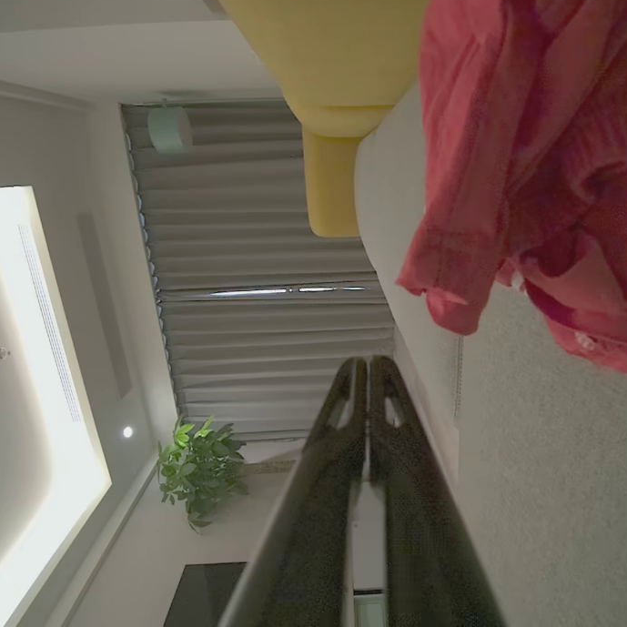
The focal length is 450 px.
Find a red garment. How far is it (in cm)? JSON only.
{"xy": [555, 50], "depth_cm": 11.4}
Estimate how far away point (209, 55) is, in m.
1.97
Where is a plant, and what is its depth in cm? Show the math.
Position in the image: (199, 460)
Edge pixels: (162, 499), (236, 440)
Apparent size = sqrt((236 - 162)**2 + (499 - 440)**2) = 95 px
Actual size ~ 71.2 cm
Depth = focal length * actual size / apparent size = 450 * 71.2 / 95 = 337.3 cm
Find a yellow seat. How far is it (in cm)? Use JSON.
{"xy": [328, 23], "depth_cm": 60.7}
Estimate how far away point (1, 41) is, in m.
1.59
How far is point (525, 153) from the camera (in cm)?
12.6
